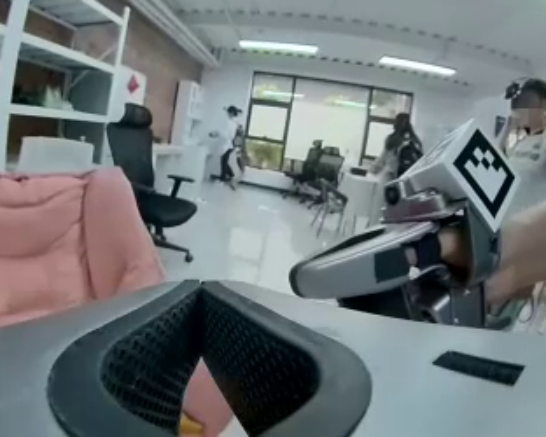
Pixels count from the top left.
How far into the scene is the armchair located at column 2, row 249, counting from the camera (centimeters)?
Looks like 44.4 cm.

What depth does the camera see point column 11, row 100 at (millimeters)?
974 mm from the camera.

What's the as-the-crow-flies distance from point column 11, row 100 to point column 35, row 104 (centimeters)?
The distance is about 17.7 cm.

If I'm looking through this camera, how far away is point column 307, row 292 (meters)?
It's about 0.201 m away.

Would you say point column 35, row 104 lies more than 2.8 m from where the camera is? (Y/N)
N.

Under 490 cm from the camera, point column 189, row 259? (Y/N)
Y.

